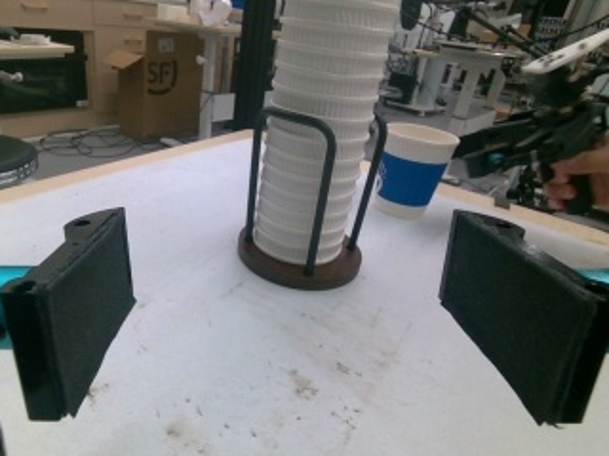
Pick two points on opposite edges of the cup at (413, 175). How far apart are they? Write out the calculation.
Actual span ≈ 10.8 cm
Edges: (404, 216), (425, 126)
Apparent span = √((425 − 404)² + (216 − 126)²) = 92 px
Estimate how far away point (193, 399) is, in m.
0.22
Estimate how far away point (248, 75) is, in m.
1.46
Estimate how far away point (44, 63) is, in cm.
239.3
